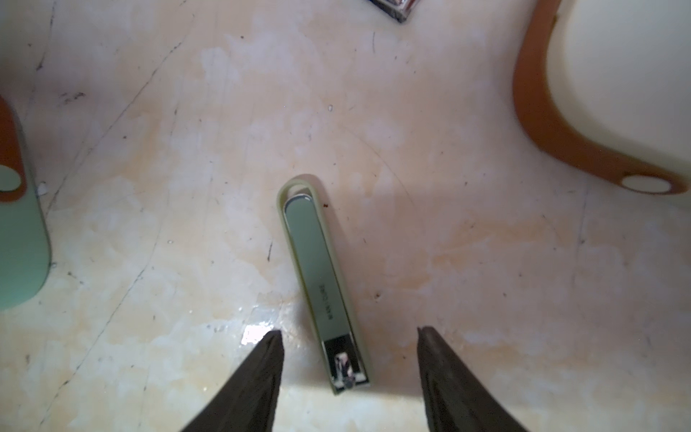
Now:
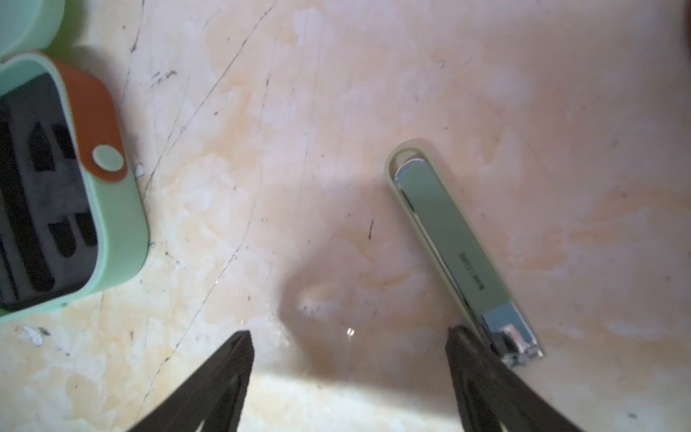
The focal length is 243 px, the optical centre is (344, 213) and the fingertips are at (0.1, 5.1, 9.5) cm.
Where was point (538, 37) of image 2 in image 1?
[408, 92]
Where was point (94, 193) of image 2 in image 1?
out of view
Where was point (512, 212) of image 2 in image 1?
[387, 238]
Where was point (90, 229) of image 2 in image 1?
out of view
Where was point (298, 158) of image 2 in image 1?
[203, 184]
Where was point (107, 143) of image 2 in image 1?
[2, 163]
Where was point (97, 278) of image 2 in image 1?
out of view
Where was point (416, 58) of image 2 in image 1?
[309, 101]
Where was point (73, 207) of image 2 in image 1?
out of view
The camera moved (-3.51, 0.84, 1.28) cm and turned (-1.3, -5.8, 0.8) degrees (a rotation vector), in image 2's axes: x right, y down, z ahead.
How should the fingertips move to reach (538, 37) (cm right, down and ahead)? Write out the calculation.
Same point in image 1: (408, 92)
Lens distortion: small
Corrected for the turn = (408, 92) rotated by (1.3, 5.8, -0.8) degrees = (434, 80)
Shift in x = 434 − 538 = -104 px
Pixels from centre = 434 − 344 = 90 px
Depth = (focal length × move right − pixels from centre × move ahead) ÷ shift = (243 × (-3.51) − 90 × 1.28) ÷ (-104) = (-852.93 − 115.2) ÷ (-104) = -968.13 ÷ (-104) = 9.3 cm
Right of the camera ≈ 7.4 cm
Down from the camera ≈ -6.3 cm
Offset = (right, down, depth) − fingertips = (7.4, -6.3, 9.3) − (0.1, 5.1, 9.5) = (7.3, -11.4, -0.2) cm
Between the fingers? no
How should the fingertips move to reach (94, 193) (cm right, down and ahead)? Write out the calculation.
Same point in image 1: out of view, so can't triangulate
Depth ≈ 10.6 cm
Right of the camera = (x − centre x) × depth ÷ focal length = (94 − 344) × 10.6 ÷ 243 = -10.9 cm
Down from the camera = (y − centre y) × depth ÷ focal length = (193 − 213) × 10.6 ÷ 243 = -0.9 cm
Offset = (right, down, depth) − fingertips = (-10.9, -0.9, 10.6) − (0.1, 5.1, 9.5) = (-11.0, -6.0, 1.1) cm
Between the fingers? no
